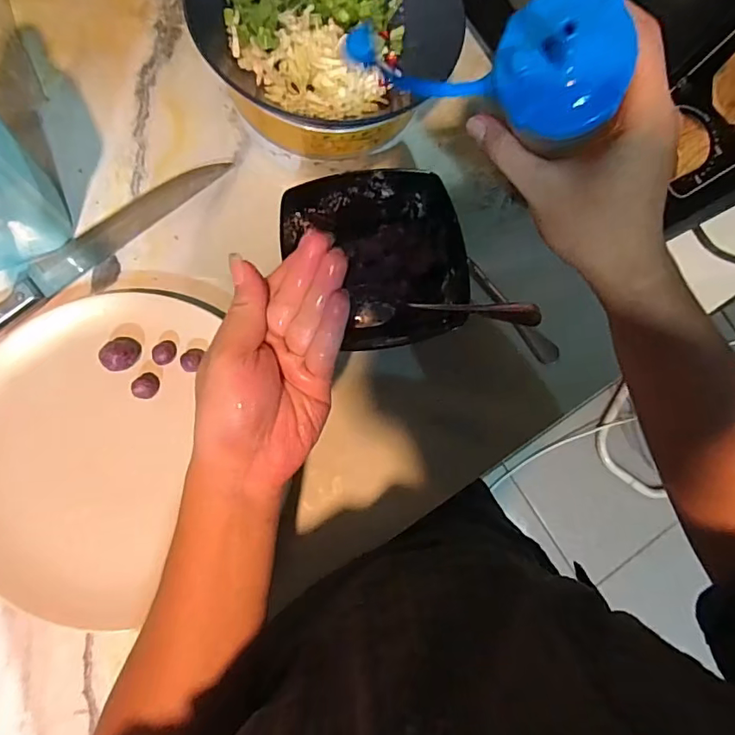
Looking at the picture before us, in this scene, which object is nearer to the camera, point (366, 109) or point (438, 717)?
point (438, 717)

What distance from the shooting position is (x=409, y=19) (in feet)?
1.33

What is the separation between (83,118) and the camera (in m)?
0.45

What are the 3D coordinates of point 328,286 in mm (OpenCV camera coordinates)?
(-20, -42, 268)

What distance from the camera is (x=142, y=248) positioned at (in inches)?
17.30

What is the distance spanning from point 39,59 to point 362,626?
1.727ft

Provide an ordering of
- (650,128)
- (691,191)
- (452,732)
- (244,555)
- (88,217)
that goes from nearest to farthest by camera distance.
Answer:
(452,732)
(650,128)
(244,555)
(691,191)
(88,217)

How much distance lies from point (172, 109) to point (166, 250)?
0.423 feet

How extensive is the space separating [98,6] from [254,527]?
48.0 cm

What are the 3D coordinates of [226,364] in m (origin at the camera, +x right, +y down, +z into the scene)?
(-0.075, -0.002, 0.272)

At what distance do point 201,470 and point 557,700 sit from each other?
201mm

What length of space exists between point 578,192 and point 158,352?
1.066ft

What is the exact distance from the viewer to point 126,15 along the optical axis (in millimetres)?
461

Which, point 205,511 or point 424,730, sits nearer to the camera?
point 424,730

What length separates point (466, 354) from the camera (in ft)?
1.57

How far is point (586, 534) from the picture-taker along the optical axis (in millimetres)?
1283

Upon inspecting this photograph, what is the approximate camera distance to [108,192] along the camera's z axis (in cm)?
44.0

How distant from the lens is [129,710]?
0.29 meters

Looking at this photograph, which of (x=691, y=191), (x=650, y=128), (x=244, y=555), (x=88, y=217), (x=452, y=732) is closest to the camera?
(x=452, y=732)

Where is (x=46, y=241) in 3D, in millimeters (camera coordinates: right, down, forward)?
(-263, -103, 420)

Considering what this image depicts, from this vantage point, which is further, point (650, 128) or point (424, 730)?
point (650, 128)

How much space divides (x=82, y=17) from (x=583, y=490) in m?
1.30

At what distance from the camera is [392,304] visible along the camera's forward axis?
43.3cm
